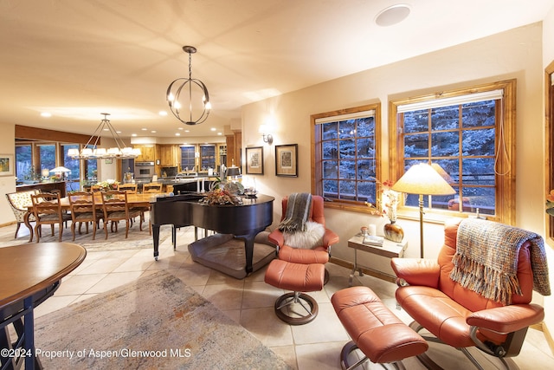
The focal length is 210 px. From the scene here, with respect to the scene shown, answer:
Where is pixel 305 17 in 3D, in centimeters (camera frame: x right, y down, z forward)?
(23, -135, 174)

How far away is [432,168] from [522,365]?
5.05 ft

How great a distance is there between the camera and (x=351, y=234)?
3.01m

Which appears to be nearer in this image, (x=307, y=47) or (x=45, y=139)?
(x=307, y=47)

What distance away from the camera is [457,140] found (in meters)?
2.30

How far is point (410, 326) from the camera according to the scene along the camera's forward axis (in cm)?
187

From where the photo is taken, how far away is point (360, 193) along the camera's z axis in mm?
3035

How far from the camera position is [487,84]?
6.65 feet

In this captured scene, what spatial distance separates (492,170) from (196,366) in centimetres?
312

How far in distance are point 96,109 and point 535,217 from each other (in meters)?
6.79

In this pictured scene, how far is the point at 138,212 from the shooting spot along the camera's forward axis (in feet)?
14.9

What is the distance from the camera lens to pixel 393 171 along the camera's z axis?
260 centimetres

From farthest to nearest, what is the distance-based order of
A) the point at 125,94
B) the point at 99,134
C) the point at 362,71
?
1. the point at 99,134
2. the point at 125,94
3. the point at 362,71

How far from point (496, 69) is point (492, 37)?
0.30m

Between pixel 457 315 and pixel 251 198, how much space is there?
239cm

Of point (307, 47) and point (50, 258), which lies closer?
point (50, 258)

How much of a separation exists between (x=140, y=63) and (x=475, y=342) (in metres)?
3.82

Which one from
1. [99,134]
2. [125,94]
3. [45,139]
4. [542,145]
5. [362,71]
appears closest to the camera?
[542,145]

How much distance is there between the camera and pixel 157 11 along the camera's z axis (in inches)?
64.4

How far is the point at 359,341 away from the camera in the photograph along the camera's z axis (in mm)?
1300

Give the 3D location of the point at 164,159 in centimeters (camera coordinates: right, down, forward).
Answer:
(-461, -107, 881)

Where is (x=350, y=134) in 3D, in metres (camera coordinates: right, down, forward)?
(1.05, -0.72, 3.07)

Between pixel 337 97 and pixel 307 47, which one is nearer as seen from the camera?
pixel 307 47
